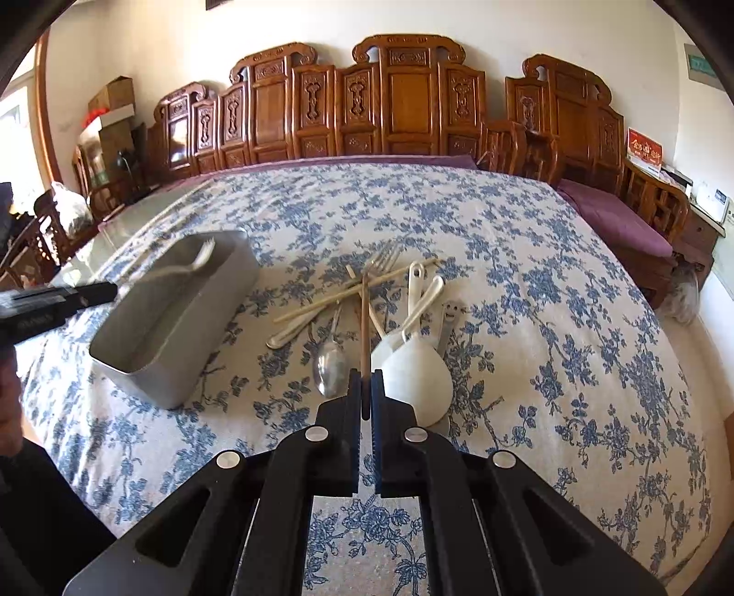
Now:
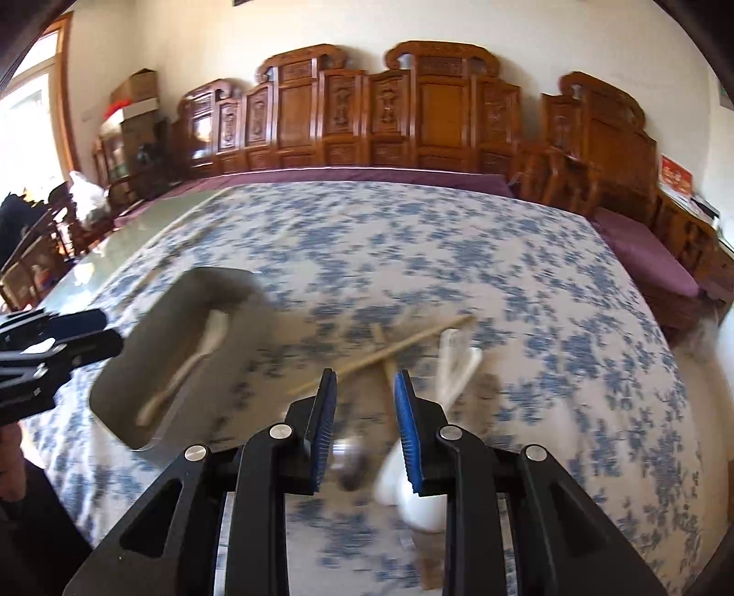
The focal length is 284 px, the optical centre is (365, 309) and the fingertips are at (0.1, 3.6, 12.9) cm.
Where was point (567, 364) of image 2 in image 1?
[529, 290]
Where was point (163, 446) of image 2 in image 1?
[159, 368]
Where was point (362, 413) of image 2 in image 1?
[339, 332]
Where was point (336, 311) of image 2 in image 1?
[313, 261]
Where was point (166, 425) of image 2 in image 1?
[163, 346]
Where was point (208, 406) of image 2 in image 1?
[201, 338]
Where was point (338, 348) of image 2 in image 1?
[316, 287]
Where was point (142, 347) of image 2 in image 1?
[138, 305]
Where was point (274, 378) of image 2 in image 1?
[260, 316]
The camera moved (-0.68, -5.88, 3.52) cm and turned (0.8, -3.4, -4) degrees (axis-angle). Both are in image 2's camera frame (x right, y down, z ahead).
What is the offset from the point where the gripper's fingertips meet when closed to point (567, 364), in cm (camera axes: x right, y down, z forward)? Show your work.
Match in image 1: (529, 290)
Lens distortion: too large to triangulate
Estimated depth ≈ 22.9 cm
Right of the camera ≈ 20.5 cm
Down from the camera ≈ 5.5 cm
Offset = (right, down, depth) − fingertips = (20.5, 5.5, 22.9) − (0.1, 3.6, 12.9) = (20.4, 1.9, 10.0) cm
Between the fingers? no
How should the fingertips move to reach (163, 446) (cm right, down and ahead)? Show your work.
Match in image 1: (159, 368)
Lens distortion: too large to triangulate
Estimated depth ≈ 14.1 cm
Right of the camera ≈ -13.9 cm
Down from the camera ≈ 9.4 cm
Offset = (right, down, depth) − fingertips = (-13.9, 9.4, 14.1) − (0.1, 3.6, 12.9) = (-14.0, 5.8, 1.2) cm
Between the fingers? no
